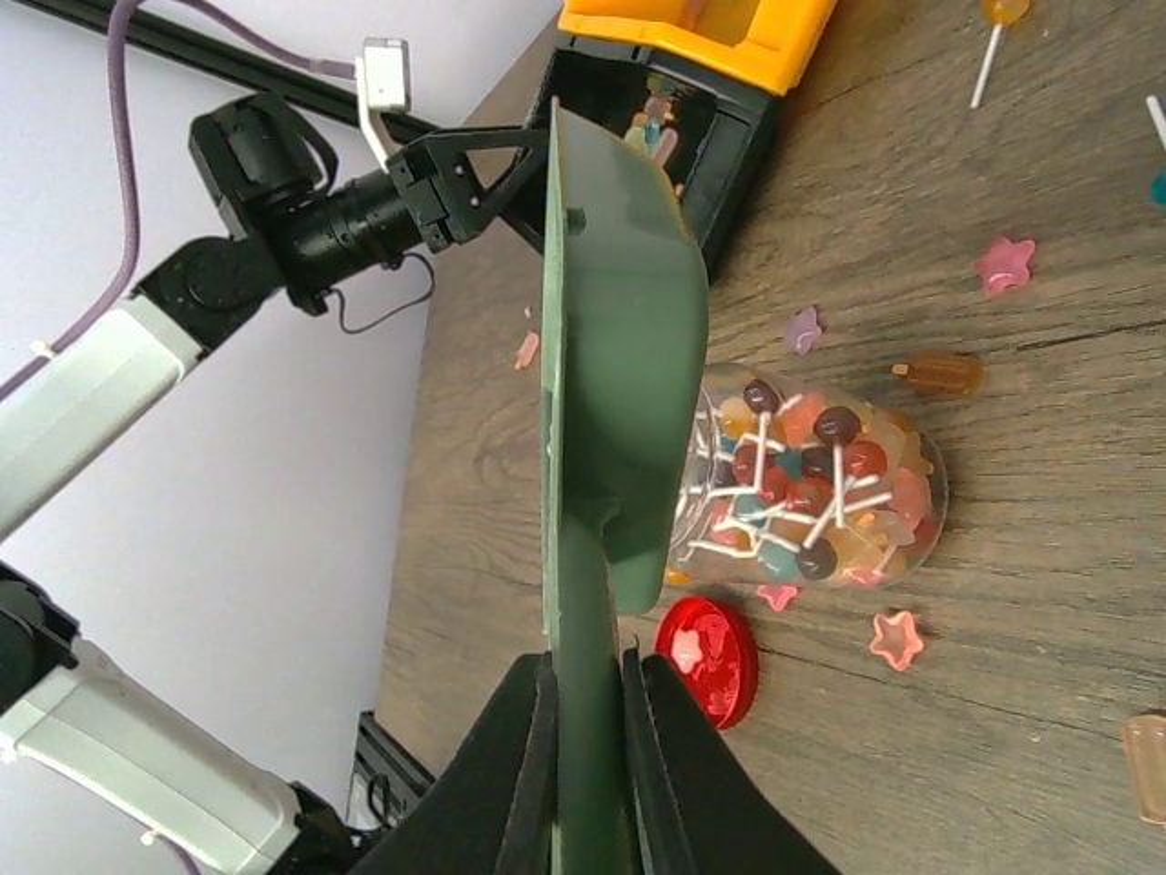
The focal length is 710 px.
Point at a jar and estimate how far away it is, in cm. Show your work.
Position in the image: (811, 487)
Endpoints: (796, 584), (834, 391)
Apparent size = sqrt((834 - 796)^2 + (584 - 391)^2) = 197 px
Real size ≈ 6.9 cm
Depth = focal length * real size / apparent size = 710 * 6.9 / 197 = 24.9 cm
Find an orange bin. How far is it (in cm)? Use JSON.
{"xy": [755, 41], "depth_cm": 32.6}
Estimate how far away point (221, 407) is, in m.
0.782
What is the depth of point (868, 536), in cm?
24.0
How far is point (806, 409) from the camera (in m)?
0.250
